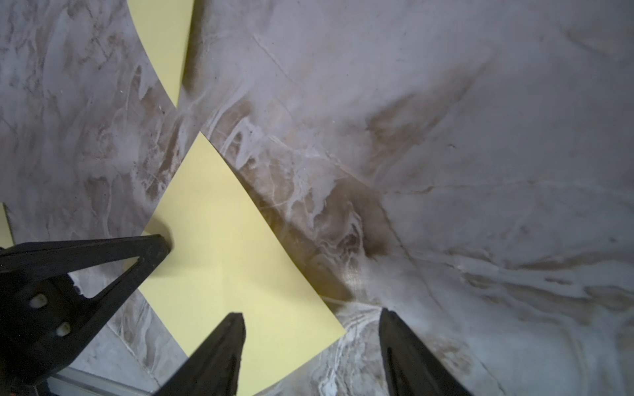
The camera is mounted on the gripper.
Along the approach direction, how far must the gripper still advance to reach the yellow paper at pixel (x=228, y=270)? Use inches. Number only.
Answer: 2.2
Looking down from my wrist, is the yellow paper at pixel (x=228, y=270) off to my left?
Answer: Yes
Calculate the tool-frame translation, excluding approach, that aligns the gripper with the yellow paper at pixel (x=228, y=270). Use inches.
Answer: left by 2.4, then down by 1.0
